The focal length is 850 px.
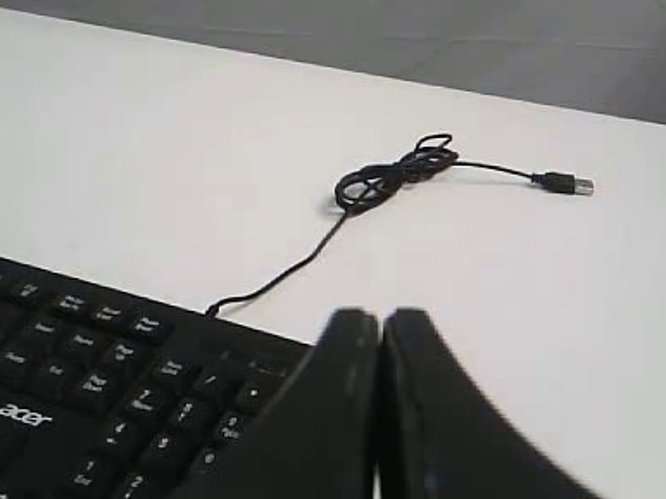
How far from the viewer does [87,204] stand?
483 mm

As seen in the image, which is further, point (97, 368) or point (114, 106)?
point (114, 106)

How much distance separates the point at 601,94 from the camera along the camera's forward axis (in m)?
0.95

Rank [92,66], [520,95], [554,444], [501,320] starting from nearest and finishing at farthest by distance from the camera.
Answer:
[554,444], [501,320], [92,66], [520,95]

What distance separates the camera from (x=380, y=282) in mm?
436

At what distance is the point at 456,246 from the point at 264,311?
118mm

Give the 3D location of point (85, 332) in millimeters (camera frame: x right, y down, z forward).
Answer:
(-106, 35, 375)

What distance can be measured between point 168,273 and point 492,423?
1.185ft

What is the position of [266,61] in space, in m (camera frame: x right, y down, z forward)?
(-0.053, -0.151, 0.675)

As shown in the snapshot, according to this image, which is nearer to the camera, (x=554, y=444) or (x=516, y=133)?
(x=554, y=444)

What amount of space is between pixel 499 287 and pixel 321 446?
36.8 cm

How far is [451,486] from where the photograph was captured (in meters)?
0.07

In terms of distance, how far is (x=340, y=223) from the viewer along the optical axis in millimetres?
479

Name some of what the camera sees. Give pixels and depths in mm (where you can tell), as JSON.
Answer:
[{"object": "cable", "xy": [387, 178]}, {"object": "keyboard", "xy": [7, 401], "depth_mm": 344}]

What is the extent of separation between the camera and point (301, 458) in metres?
0.08

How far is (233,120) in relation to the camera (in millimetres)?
583

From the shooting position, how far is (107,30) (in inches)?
27.94

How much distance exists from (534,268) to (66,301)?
0.772 ft
